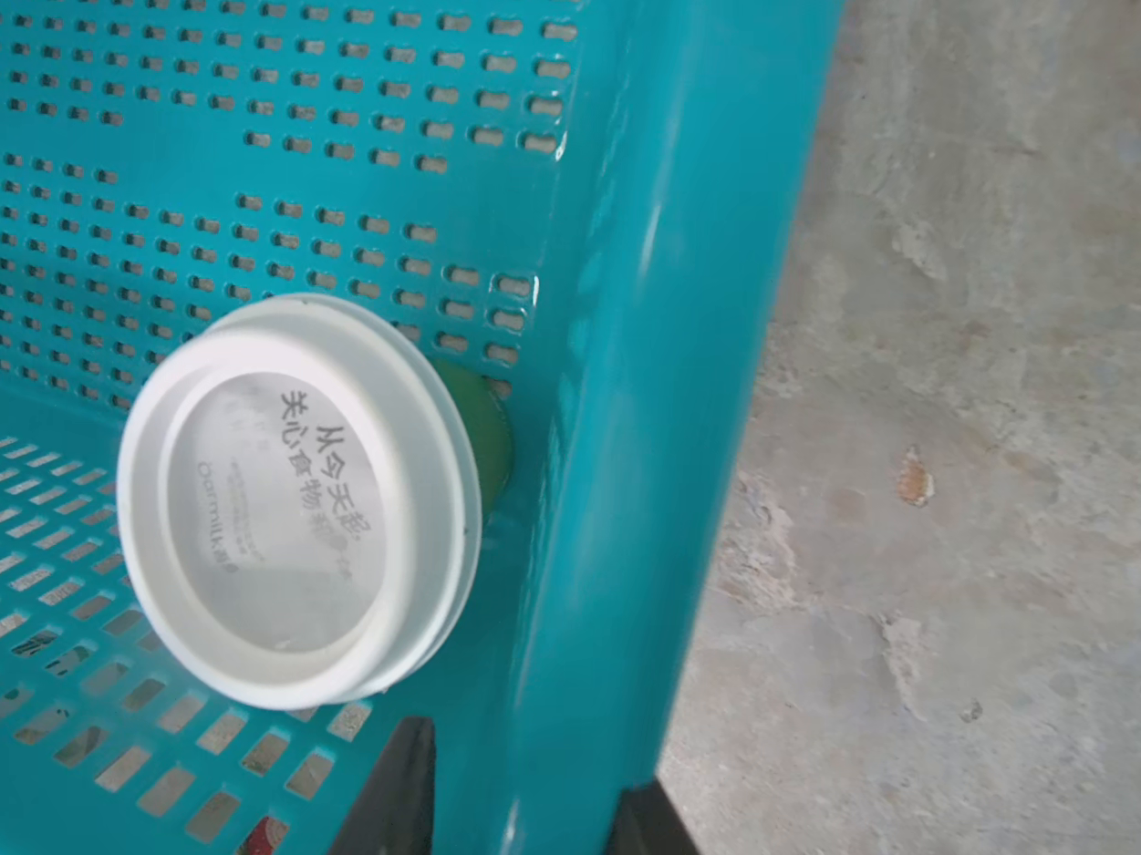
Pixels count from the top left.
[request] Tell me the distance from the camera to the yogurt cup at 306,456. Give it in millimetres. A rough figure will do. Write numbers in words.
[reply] One hundred eighteen millimetres
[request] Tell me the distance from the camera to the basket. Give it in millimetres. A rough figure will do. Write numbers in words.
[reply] Two hundred twenty-seven millimetres
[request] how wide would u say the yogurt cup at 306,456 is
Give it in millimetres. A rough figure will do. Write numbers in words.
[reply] Seventy-six millimetres
